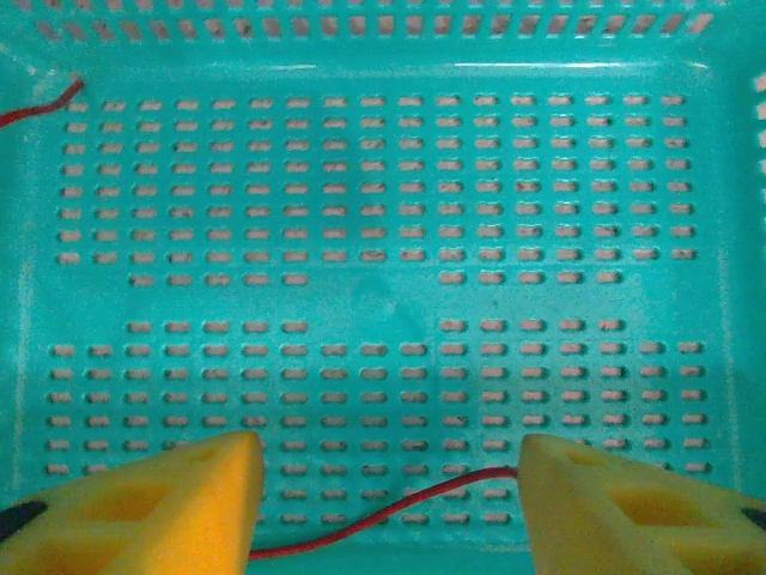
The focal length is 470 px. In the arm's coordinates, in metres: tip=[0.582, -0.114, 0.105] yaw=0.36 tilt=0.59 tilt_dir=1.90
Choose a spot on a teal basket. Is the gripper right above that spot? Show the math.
Teal basket: pixel (358, 301)
Spot straight below the gripper: (385, 405)
Error right in the picture ≈ -0.010 m
Error up in the picture ≈ 0.039 m
Picture right, in the arm's axes = (cos(yaw), sin(yaw)) = (cos(0.36), sin(0.36)) = (0.936, 0.352)
Picture up, in the arm's axes = (-sin(yaw), cos(yaw)) = (-0.352, 0.936)
Move = error right × picture right + error up × picture up = -0.010 × (0.936, 0.352) + 0.039 × (-0.352, 0.936) = (-0.023, 0.033) m
Goal = tip + move = (0.582, -0.114) + (-0.023, 0.033) = (0.559, -0.081) m
Distance to move = √((-0.023)² + 0.033²) = 0.040 m
Lined up (within 0.02 m)? 0.040 ≥ 0.02, so no
